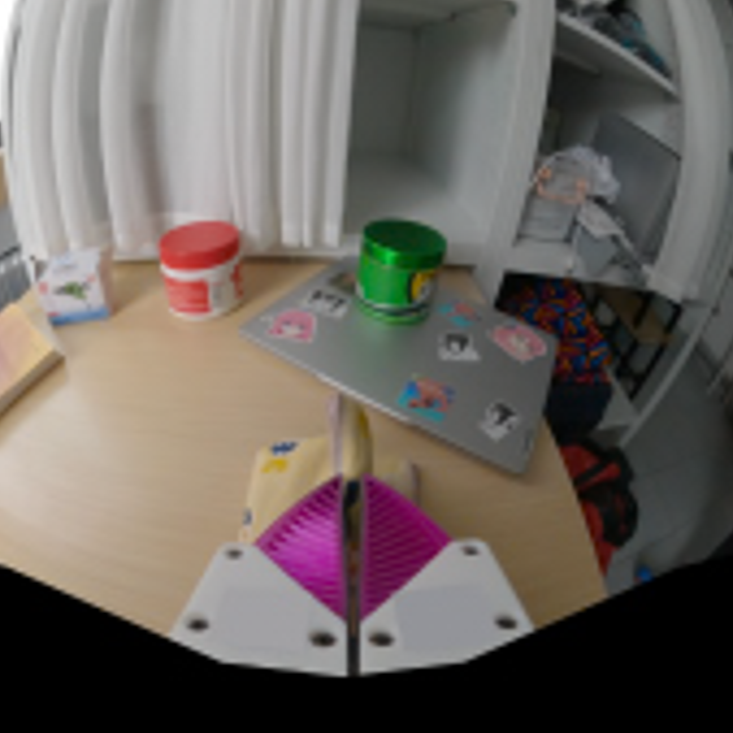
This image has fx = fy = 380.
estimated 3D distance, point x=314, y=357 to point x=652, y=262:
59.5 cm
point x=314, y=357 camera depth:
35.7 cm
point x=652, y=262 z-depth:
50.0 cm
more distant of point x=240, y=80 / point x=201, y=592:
point x=240, y=80
